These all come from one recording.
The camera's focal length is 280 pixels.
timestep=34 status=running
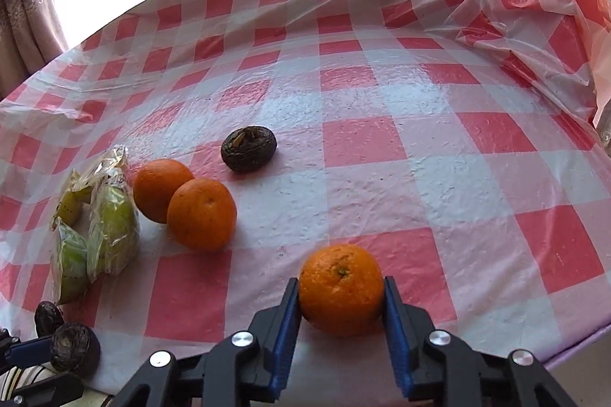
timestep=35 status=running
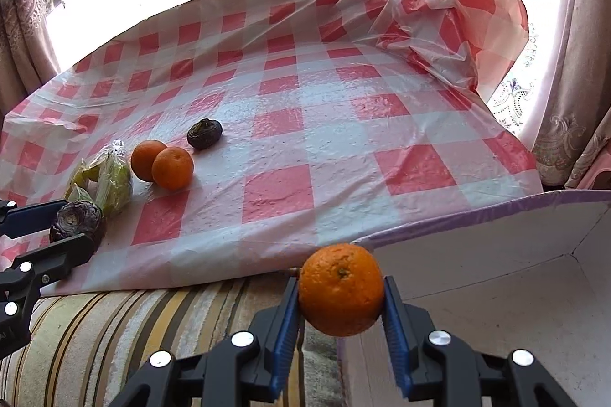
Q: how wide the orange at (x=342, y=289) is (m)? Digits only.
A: 0.033
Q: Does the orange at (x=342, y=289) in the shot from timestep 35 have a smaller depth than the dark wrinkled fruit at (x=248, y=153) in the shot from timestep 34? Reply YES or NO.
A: YES.
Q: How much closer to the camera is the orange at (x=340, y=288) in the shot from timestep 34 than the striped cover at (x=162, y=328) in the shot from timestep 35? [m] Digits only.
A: 0.043
